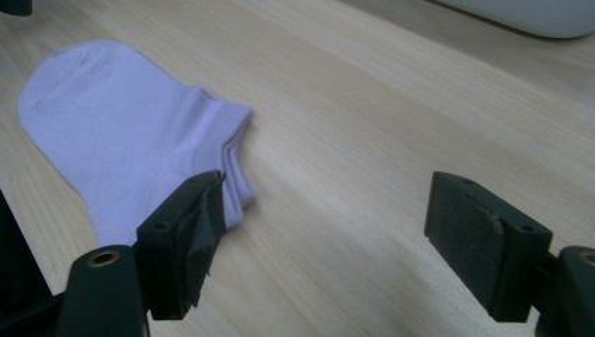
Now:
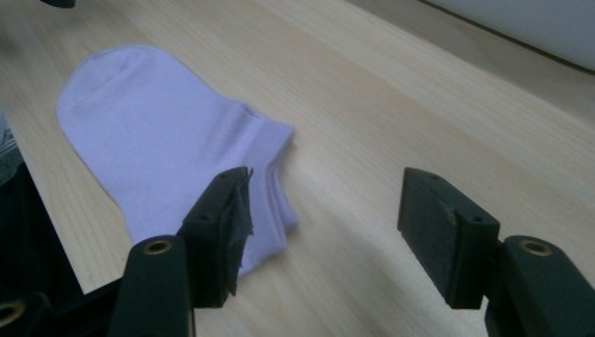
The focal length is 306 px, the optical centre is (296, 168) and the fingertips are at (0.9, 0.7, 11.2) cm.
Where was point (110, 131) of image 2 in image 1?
[71, 124]
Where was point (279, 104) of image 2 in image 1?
[238, 87]
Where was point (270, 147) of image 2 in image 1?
[227, 127]
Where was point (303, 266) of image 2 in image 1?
[263, 238]
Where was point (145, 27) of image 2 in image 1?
[107, 24]
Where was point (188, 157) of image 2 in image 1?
[149, 143]
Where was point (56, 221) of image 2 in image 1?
[19, 215]
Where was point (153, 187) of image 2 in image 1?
[114, 174]
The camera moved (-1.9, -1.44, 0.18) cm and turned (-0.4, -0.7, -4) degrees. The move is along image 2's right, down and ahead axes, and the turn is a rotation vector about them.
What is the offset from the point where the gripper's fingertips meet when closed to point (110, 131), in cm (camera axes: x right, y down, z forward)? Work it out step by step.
Match in image 1: (71, 124)
Lens distortion: small
Corrected for the turn = (71, 124) rotated by (0.4, 0.7, 4) degrees = (80, 107)
Shift in x = 80 - 110 = -30 px
Pixels from centre = 80 - 296 = -216 px
Depth = (focal length · move right - pixels from centre · move ahead) / shift = (306 · (-1.9) - (-216) · 0.18) / (-30) = (-581.4 - (-38.88)) / (-30) = -542.52 / (-30) = 18.1 cm
Right of the camera = (x - centre x) · depth / focal length = (110 - 296) · 18.1 / 306 = -11.0 cm
Down from the camera = (y - centre y) · depth / focal length = (131 - 168) · 18.1 / 306 = -2.2 cm
From the fingertips = (right, down, depth) - fingertips = (-11.0, -2.2, 18.1) - (0.9, 0.7, 11.2) = (-11.9, -2.9, 6.9) cm
Between the fingers? no
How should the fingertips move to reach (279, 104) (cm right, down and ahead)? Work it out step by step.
Match in image 1: (238, 87)
Lens distortion: small
Corrected for the turn = (238, 87) rotated by (0.4, 0.7, 4) degrees = (248, 81)
Shift in x = 248 - 279 = -31 px
Pixels from centre = 248 - 296 = -48 px
Depth = (focal length · move right - pixels from centre · move ahead) / shift = (306 · (-1.9) - (-48) · 0.18) / (-31) = (-581.4 - (-8.64)) / (-31) = -572.76 / (-31) = 18.5 cm
Right of the camera = (x - centre x) · depth / focal length = (279 - 296) · 18.5 / 306 = -1.0 cm
Down from the camera = (y - centre y) · depth / focal length = (104 - 168) · 18.5 / 306 = -3.9 cm
From the fingertips = (right, down, depth) - fingertips = (-1.0, -3.9, 18.5) - (0.9, 0.7, 11.2) = (-1.9, -4.6, 7.3) cm
Between the fingers? no
